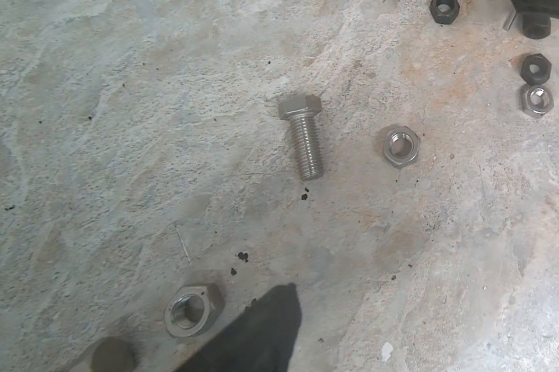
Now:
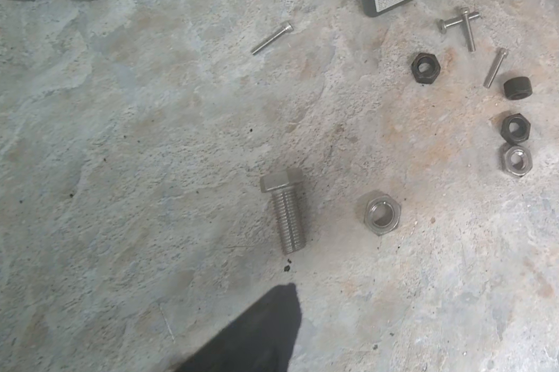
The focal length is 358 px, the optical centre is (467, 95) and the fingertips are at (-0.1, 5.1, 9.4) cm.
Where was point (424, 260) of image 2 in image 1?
[443, 195]
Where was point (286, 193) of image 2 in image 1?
[305, 119]
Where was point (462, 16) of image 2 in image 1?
out of view
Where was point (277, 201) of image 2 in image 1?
[295, 129]
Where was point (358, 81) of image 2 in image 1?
[377, 19]
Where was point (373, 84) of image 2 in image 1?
[391, 23]
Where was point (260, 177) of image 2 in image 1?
[277, 107]
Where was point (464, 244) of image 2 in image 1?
[484, 180]
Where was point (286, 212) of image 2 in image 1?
[304, 140]
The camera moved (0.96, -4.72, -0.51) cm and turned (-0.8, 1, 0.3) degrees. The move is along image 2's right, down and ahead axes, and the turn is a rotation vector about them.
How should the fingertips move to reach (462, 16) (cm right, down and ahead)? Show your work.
Match in image 1: out of view, so can't triangulate
Estimated depth ~ 29.8 cm
Right of the camera ~ -0.5 cm
Down from the camera ~ -6.2 cm
From the fingertips = (right, down, depth) - fingertips = (-0.5, -6.2, 29.8) - (-0.1, 5.1, 9.4) = (-0.4, -11.3, 20.4) cm
Is that point where the fingertips would close? no
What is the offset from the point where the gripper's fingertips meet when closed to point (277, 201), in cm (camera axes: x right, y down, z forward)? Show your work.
Match in image 1: (295, 129)
Lens distortion: small
Corrected for the turn = (295, 129) rotated by (0.8, -1, -0.3) degrees = (288, 125)
Parallax in y = 125 - 201 = -76 px
Pixels from centre = 125 - 95 = 30 px
Depth = (focal length * move down - pixels from centre * move ahead) / parallax = (358 * (-4.72) - 30 * (-0.51)) / (-76) = (-1689.76 - (-15.3)) / (-76) = -1674.46 / (-76) = 22.0 cm
Right of the camera ~ -11.7 cm
Down from the camera ~ 6.1 cm
From the fingertips = (right, down, depth) - fingertips = (-11.7, 6.1, 22.0) - (-0.1, 5.1, 9.4) = (-11.6, 1.0, 12.6) cm
Is that point where the fingertips would close? no
